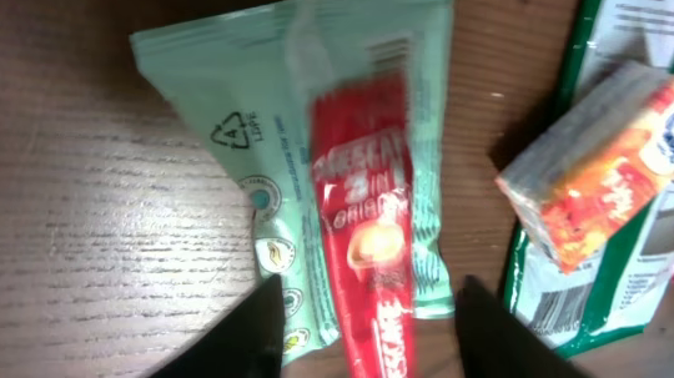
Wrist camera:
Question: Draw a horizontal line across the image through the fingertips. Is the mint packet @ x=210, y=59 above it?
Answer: yes

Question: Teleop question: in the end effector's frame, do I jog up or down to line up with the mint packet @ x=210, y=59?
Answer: up

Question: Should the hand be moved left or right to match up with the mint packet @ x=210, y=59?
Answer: left

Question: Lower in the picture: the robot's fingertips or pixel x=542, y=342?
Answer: pixel x=542, y=342

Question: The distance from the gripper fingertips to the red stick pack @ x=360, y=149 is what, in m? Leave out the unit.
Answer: 0.038

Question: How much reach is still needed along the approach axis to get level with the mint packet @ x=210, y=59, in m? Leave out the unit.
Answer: 0.023

